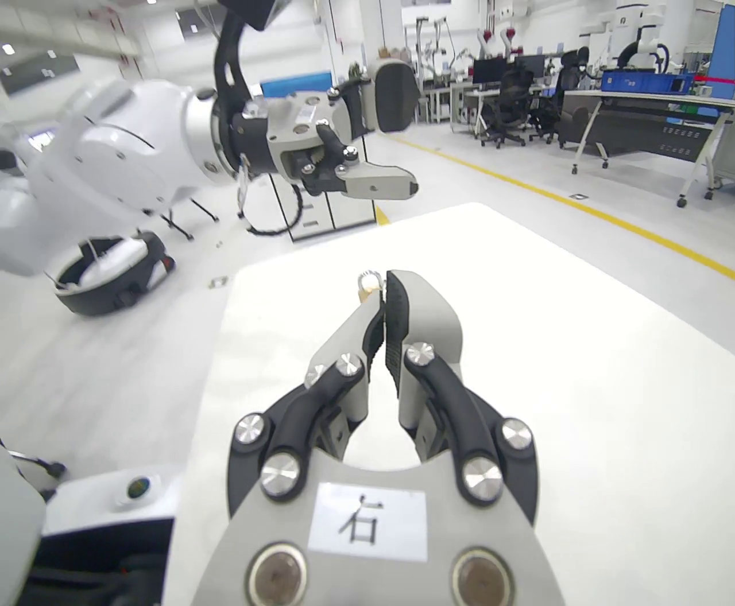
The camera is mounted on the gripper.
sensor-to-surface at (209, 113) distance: 0.197 m
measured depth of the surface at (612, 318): 0.320 m
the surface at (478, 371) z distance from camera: 0.304 m
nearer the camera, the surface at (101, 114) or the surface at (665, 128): the surface at (101, 114)
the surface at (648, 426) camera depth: 0.222 m
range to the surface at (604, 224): 1.781 m
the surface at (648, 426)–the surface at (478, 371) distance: 0.151 m
